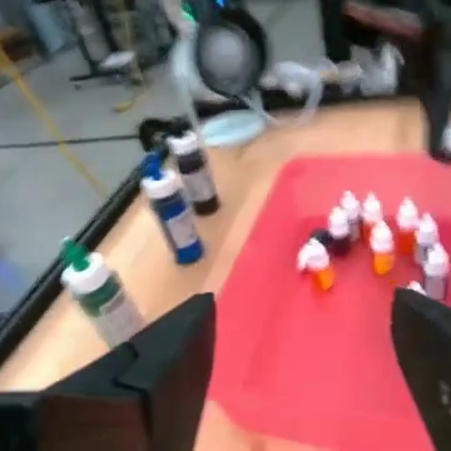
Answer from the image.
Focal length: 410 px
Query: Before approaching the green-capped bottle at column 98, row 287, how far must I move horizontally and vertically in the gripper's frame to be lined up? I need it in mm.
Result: 128 mm left, 82 mm down
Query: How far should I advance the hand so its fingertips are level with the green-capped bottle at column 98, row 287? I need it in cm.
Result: 16.1 cm
